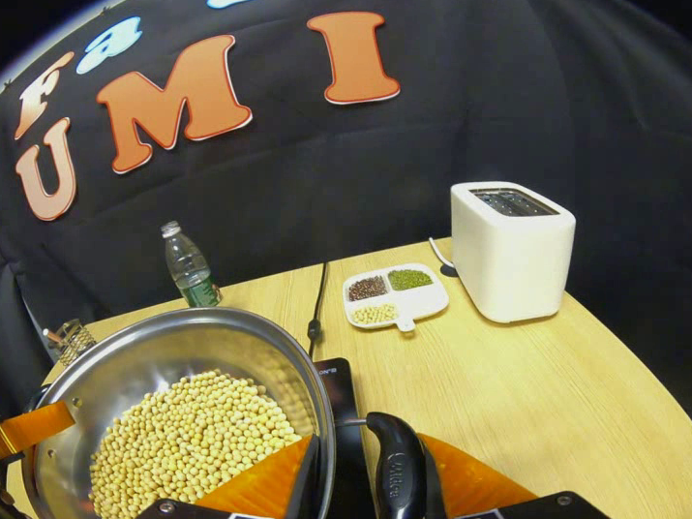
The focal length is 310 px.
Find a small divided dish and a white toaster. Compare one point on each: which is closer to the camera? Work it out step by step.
Small divided dish: at (411, 303), depth: about 45.8 cm
White toaster: at (510, 226), depth: about 29.8 cm
Compare the depths: 29.8 < 45.8
Closer: white toaster
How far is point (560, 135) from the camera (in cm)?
54.0
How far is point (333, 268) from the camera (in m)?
0.632
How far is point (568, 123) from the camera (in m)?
0.514
